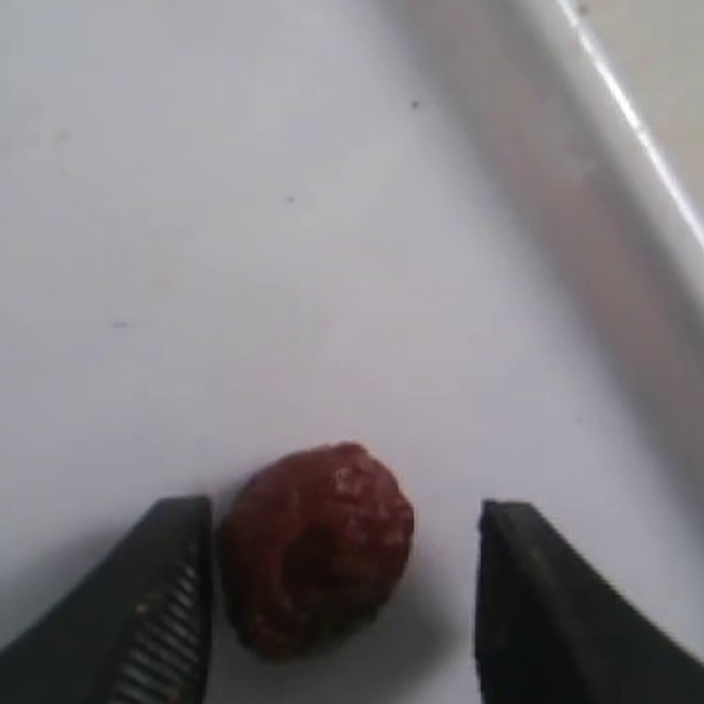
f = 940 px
The white tray at <94, 241>: left or right of the hand?
A. left
B. right
=> A
would 0.3 inches of forward travel leave the gripper short of the white tray at <94, 241>
A. No
B. Yes
=> B
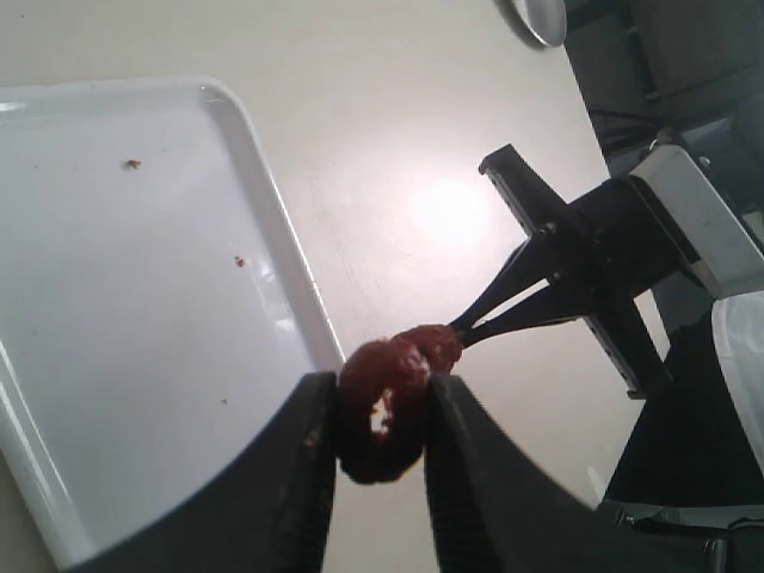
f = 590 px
The white tray at <152, 352>: left or right of the hand?
A. right
B. left
=> B
would 4 inches of forward travel leave the gripper short of the white tray at <152, 352>
A. Yes
B. No
=> A
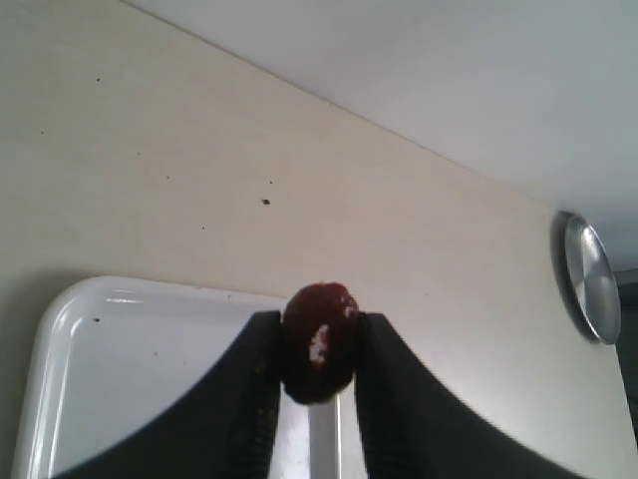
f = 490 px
The white tray at <125, 344>: left or right of the hand?
A. left
B. right
=> A
would 2 inches of forward travel leave the gripper short of the white tray at <125, 344>
A. No
B. Yes
=> B
